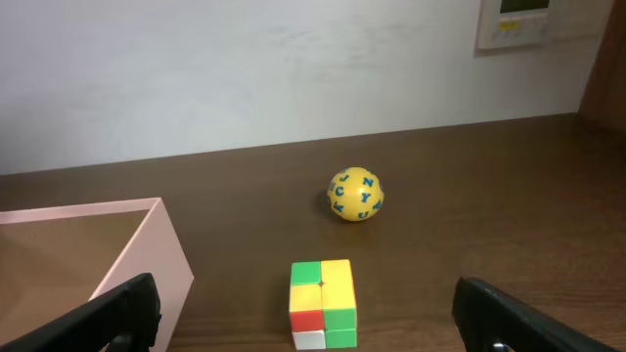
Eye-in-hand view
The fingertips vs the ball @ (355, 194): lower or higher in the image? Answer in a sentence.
In the image, the fingertips appear lower than the ball @ (355, 194).

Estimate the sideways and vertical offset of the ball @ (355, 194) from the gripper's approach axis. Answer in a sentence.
In the end effector's frame, pointing the fingers straight at the ball @ (355, 194) calls for a shift of 4.9 cm right and 9.6 cm down.

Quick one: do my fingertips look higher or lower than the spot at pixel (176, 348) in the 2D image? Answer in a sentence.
In the 2D image, the fingertips appear higher than the spot at pixel (176, 348).

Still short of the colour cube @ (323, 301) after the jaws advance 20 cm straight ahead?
no

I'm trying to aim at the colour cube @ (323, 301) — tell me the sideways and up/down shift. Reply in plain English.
Needs 0.9 cm right and 11.1 cm down to point at the colour cube @ (323, 301).

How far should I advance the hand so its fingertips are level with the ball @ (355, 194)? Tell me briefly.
Around 24.3 cm forward.

